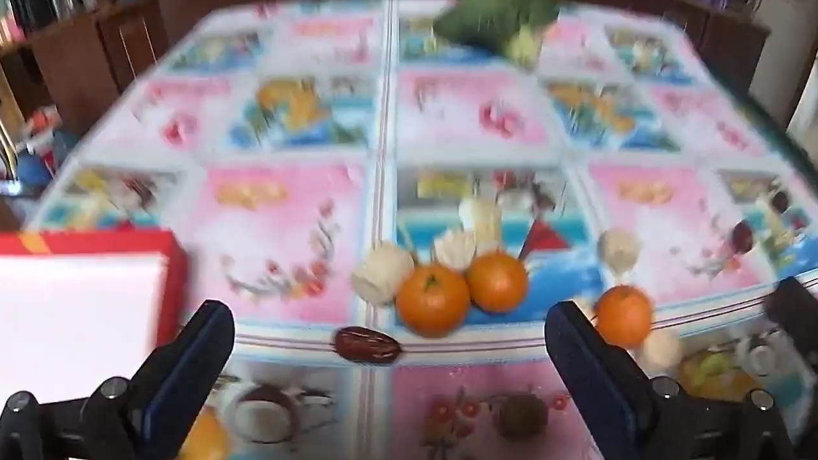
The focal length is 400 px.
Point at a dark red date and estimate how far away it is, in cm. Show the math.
Pixel: (367, 345)
Endpoints: (332, 337), (399, 356)
Apparent span = sqrt((399 - 332)**2 + (356 - 337)**2) = 70 px
True span ~ 3.3 cm
Distance = focal length * true span / apparent span = 400 * 3.3 / 70 = 18.9 cm
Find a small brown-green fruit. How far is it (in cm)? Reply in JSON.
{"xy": [522, 416], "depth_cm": 15.0}
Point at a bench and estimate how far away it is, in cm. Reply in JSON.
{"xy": [290, 246], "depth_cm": 22.8}
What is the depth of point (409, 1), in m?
0.511
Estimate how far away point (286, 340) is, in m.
0.183
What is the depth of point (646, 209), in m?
0.239
